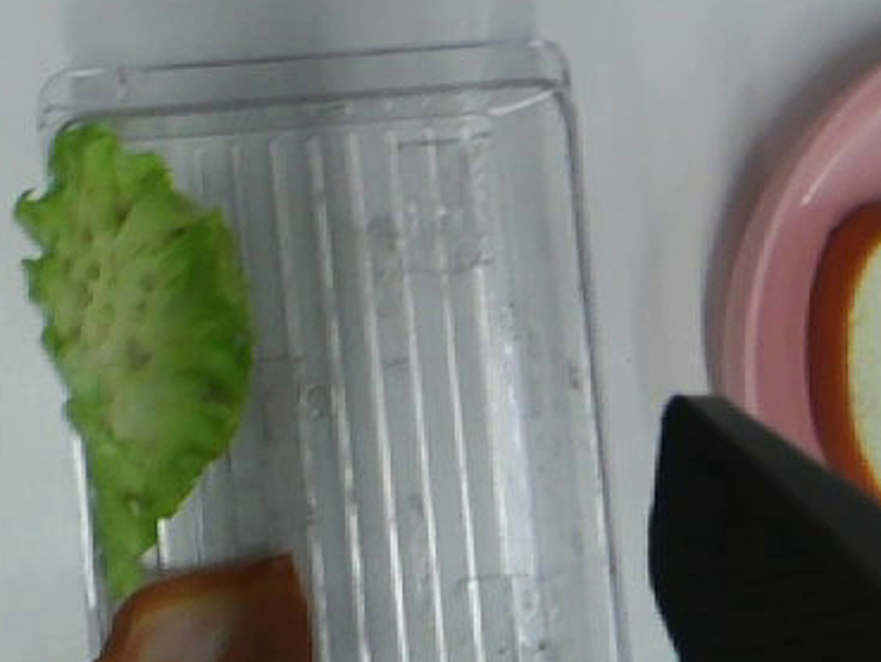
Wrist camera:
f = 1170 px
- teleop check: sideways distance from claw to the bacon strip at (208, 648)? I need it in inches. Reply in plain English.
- To be in line with the bacon strip at (208, 648), the fingertips should slide 0.9 inches left.
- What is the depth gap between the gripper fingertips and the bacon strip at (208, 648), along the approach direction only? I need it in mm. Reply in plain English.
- The forward distance from the fingertips along the gripper's axis to the bacon strip at (208, 648) is 158 millimeters.
